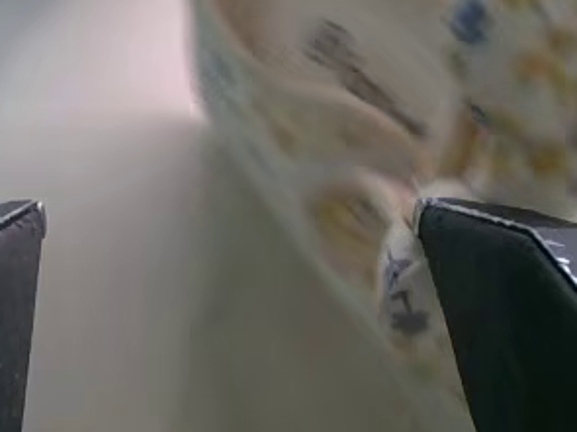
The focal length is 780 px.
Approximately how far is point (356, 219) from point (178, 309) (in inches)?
1.79

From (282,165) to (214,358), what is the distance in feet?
0.14

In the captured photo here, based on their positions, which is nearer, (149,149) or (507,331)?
(507,331)

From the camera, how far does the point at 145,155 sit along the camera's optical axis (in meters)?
0.19

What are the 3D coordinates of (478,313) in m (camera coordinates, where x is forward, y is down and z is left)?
(0.093, 0.011, -0.021)

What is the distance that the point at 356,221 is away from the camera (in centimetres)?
14.2

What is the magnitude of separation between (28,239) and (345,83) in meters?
0.07

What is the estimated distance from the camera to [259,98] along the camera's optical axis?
14.8 cm

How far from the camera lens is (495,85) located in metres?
0.09

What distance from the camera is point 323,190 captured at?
146 millimetres

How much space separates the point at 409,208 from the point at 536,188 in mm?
22

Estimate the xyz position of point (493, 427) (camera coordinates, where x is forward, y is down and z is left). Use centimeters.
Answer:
(9.1, 2.4, -2.3)

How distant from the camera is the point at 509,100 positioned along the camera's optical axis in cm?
9.1

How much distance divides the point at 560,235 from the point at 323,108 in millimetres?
65

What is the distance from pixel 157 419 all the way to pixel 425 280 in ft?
0.21

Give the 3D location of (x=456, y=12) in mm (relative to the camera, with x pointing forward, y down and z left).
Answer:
(88, -23, -18)

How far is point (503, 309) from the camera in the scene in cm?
8.7

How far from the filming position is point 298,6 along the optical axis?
0.14 meters

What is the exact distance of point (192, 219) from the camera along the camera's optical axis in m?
0.18
